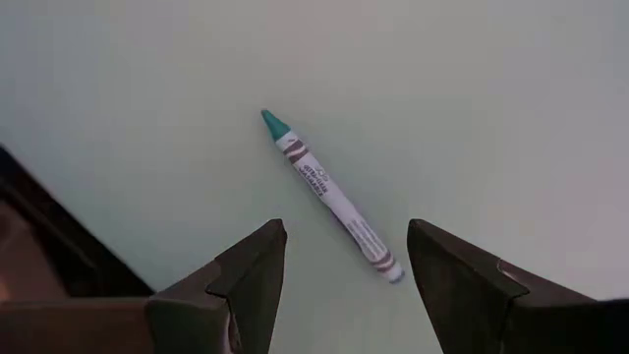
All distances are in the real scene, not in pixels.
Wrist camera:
Prompt: Any idea how far the spot at pixel x=454, y=261 is from the spot at pixel x=487, y=291? Reply in plain English.
Response: The distance of the spot at pixel x=454, y=261 from the spot at pixel x=487, y=291 is about 1.3cm.

Prompt: How far is the spot at pixel x=258, y=273 from me, looking through this camera? Reply in plain English.
Response: Along the camera's viewing axis, the spot at pixel x=258, y=273 is 7.4cm out.

Prompt: Please determine how far apart the spot at pixel x=446, y=330 and the spot at pixel x=114, y=273 are. Reply in plain English.
Response: Straight-line distance, the spot at pixel x=446, y=330 to the spot at pixel x=114, y=273: 12.1cm.

Prompt: Find the distance between the spot at pixel x=487, y=291 and the camera. Reply in plain English.
Response: The depth of the spot at pixel x=487, y=291 is 6.4cm.

Prompt: what is distance of the spot at pixel x=454, y=261 to the camera
Reply in plain English.
Response: From the viewpoint of this photo, the spot at pixel x=454, y=261 is 7.6cm away.

Prompt: Is the camera more than 10cm away from the spot at pixel x=466, y=210? Return a boolean.
Response: true

